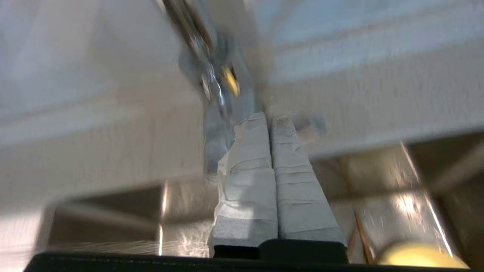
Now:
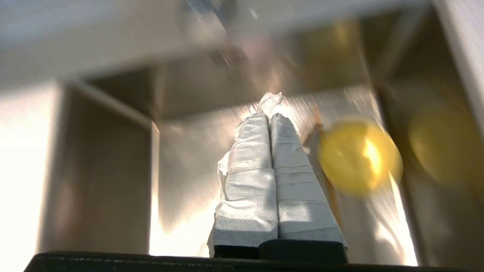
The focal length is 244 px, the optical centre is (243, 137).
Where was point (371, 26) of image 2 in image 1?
[445, 143]
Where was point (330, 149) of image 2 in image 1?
out of view
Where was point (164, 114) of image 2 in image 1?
[171, 216]
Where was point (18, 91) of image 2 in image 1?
out of view
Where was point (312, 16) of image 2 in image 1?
[372, 136]
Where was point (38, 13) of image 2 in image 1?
[26, 118]
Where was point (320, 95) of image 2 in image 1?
[360, 195]
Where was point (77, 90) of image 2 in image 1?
[62, 211]
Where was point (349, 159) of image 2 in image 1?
out of view
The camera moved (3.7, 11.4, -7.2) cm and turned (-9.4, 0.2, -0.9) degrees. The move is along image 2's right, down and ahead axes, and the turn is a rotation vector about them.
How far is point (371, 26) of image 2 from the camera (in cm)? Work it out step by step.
In image 1: (445, 143)
Lens distortion: small
With the camera's turn undone = (445, 143) rotated by (9.4, -0.2, 0.9) degrees = (445, 106)
Shift in y = 106 - 26 = 80 px
Pixels from centre = 106 - 137 = -31 px
Depth = (focal length * move down - pixels from centre * move ahead) / shift = (244 * 11.4 - (-31) * (-7.2)) / 80 = (2781.6 - 223.2) / 80 = 2558.4 / 80 = 32.0 cm
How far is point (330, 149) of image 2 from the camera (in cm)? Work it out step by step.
In image 1: out of view, so can't triangulate
Depth ~ 42.9 cm
